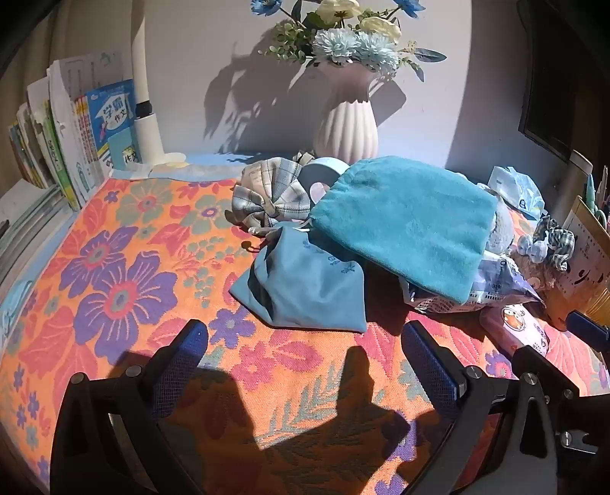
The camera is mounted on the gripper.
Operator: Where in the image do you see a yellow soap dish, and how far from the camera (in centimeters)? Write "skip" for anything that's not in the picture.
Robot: skip
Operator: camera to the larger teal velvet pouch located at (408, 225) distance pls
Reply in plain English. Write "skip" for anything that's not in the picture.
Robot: Judging by eye, the larger teal velvet pouch located at (408, 225) is 14.0 centimeters from the camera.
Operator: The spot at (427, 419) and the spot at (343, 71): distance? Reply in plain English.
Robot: The distance from the spot at (427, 419) to the spot at (343, 71) is 34.1 centimeters.
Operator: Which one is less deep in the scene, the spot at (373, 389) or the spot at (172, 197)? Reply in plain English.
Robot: Of the spot at (172, 197) and the spot at (373, 389), the one nearer the lens is the spot at (373, 389).
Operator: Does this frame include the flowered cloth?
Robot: yep
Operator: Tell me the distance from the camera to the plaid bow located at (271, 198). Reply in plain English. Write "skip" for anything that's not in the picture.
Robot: The camera sees the plaid bow located at (271, 198) at a depth of 22.4 centimeters.
